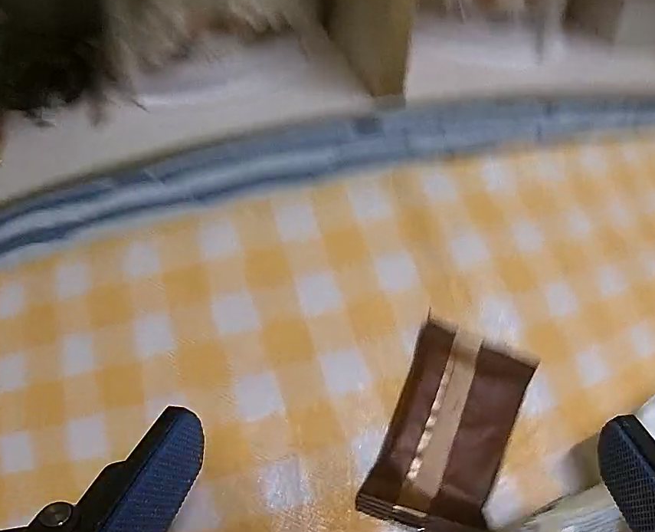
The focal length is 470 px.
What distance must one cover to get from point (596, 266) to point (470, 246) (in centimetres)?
6.9

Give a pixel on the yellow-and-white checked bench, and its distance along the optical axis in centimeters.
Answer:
[246, 326], 22.3 centimeters

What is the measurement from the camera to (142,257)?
0.25 meters

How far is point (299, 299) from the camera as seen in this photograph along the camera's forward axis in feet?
0.76

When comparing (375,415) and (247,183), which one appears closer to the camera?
(375,415)

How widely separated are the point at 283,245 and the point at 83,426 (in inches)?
5.29

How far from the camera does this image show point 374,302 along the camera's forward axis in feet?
0.75

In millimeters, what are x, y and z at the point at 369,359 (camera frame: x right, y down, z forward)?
(18, 40, 209)

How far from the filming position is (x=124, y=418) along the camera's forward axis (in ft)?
0.65

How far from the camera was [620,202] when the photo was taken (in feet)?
0.85

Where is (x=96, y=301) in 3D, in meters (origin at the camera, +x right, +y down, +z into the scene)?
(-0.120, 0.018, 0.234)

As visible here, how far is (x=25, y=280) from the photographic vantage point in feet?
0.79

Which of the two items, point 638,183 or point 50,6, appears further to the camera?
point 50,6

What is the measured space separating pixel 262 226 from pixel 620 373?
0.637 feet

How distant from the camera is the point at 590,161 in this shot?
28.4cm

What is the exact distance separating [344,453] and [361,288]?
8.0 cm

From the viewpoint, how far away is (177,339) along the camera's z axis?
0.22 m

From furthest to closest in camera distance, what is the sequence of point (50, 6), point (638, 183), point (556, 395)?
point (50, 6) > point (638, 183) > point (556, 395)
